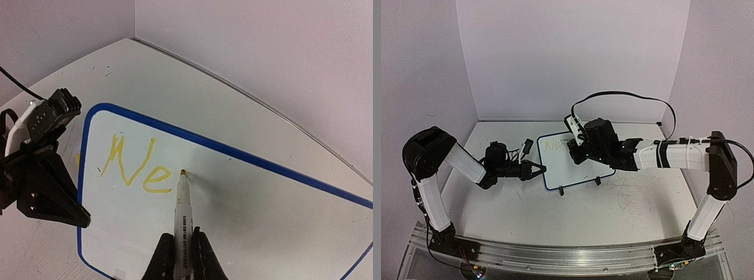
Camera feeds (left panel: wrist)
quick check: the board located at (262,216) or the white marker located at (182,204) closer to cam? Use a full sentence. Looking at the board located at (262,216) and the white marker located at (182,204), what sits nearer the lens is the white marker.
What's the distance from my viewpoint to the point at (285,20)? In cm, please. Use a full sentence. The camera is separated from the point at (285,20) by 34.4 cm.
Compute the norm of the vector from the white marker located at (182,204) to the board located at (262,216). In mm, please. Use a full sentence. The white marker located at (182,204) and the board located at (262,216) sit about 73 mm from each other.
